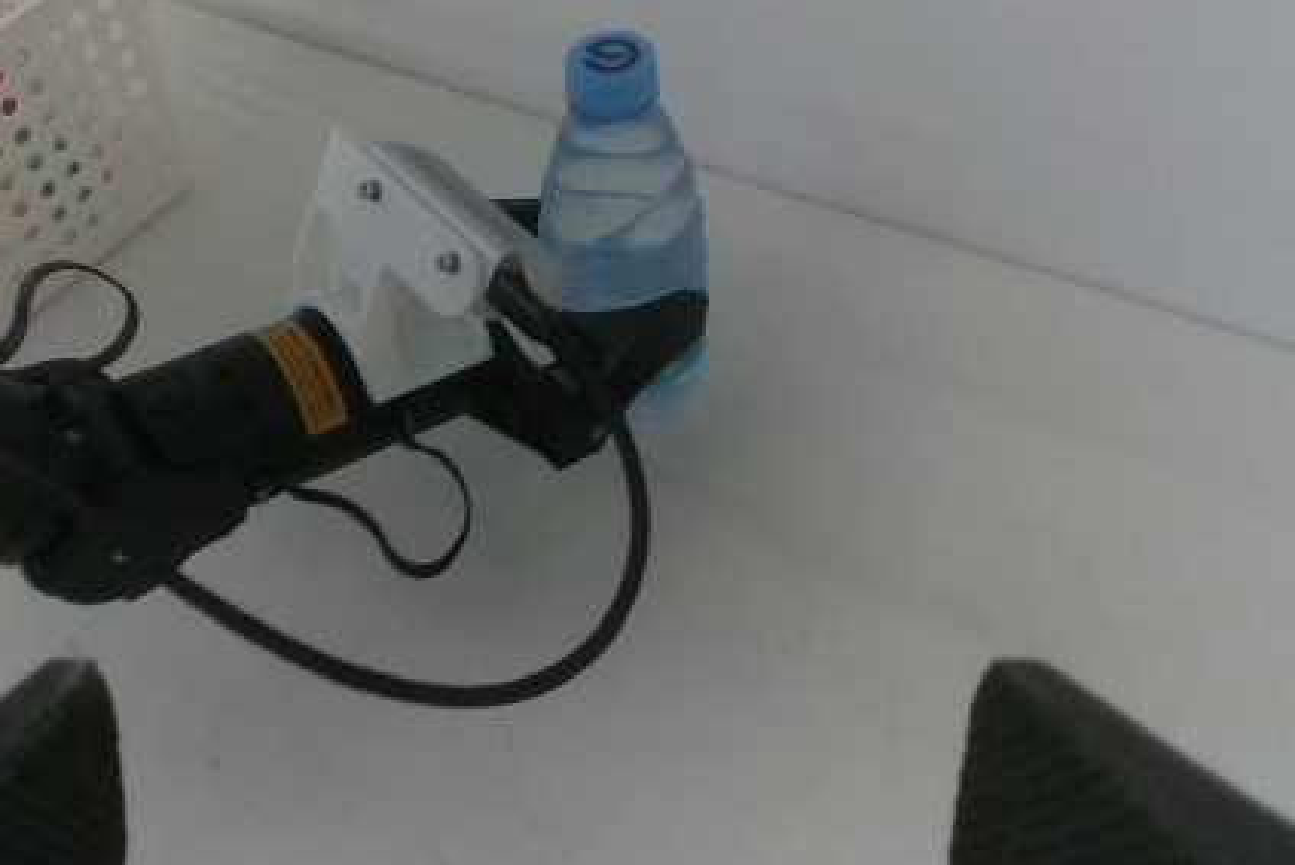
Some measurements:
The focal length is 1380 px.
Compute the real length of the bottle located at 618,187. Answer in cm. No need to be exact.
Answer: 9
